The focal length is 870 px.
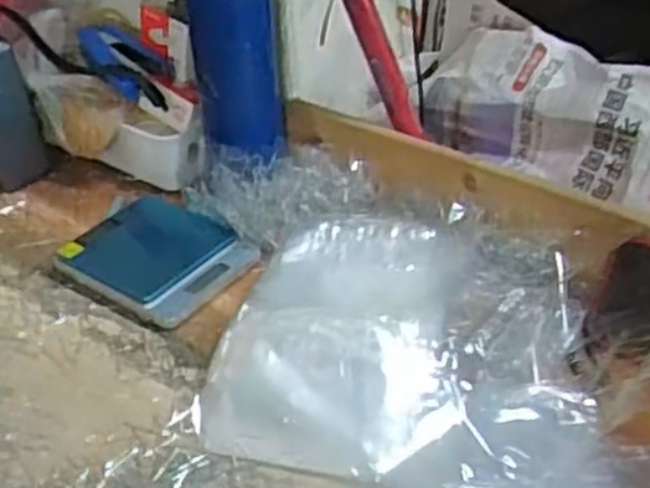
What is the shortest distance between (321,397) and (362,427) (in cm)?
3.2

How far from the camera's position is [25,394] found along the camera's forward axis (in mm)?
588

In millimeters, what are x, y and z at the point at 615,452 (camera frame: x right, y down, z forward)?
(178, 127, 517)

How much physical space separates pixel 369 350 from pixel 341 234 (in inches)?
4.29

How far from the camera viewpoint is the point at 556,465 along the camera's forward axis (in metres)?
0.507

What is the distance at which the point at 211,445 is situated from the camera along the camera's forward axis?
54.2cm

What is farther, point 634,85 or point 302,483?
point 634,85

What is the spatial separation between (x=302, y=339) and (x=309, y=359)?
0.015m

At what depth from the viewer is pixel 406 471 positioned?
51.3 centimetres

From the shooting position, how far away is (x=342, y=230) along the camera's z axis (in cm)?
62.6

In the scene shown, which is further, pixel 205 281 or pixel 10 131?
pixel 10 131

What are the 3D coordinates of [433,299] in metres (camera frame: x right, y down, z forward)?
(0.074, 0.038, 0.587)

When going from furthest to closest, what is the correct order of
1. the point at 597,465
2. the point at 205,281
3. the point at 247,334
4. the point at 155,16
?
the point at 155,16 → the point at 205,281 → the point at 247,334 → the point at 597,465

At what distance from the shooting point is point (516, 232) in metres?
0.618

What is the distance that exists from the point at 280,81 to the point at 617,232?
29.0 centimetres

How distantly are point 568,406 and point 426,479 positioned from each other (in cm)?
10.5

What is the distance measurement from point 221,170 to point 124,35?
0.524 feet

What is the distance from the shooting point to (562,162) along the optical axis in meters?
0.651

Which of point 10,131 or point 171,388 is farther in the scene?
point 10,131

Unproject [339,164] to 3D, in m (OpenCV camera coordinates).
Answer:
(0.012, -0.062, 0.691)

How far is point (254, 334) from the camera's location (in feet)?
1.861

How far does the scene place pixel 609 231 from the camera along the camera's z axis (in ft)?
1.890

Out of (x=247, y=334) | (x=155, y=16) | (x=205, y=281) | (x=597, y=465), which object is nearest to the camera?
(x=597, y=465)
